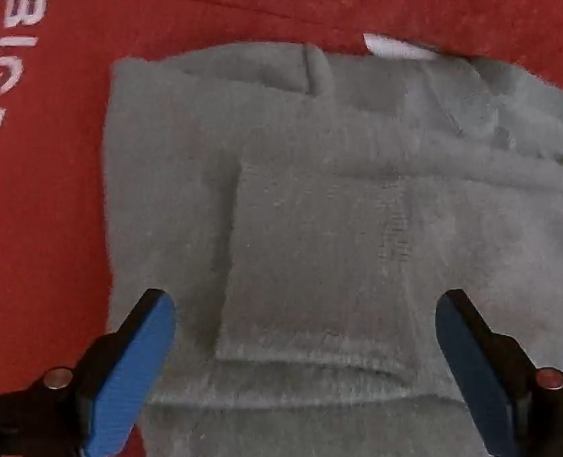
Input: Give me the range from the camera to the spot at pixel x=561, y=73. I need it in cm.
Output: Roughly 17.4cm
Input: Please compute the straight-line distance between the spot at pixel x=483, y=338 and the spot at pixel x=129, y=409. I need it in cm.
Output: Roughly 8.2cm
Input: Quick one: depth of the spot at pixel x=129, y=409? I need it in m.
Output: Roughly 0.085m
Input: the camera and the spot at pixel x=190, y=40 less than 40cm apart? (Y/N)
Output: Y
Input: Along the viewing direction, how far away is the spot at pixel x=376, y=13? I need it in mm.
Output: Roughly 166mm
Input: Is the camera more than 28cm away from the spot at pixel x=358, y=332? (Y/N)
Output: N
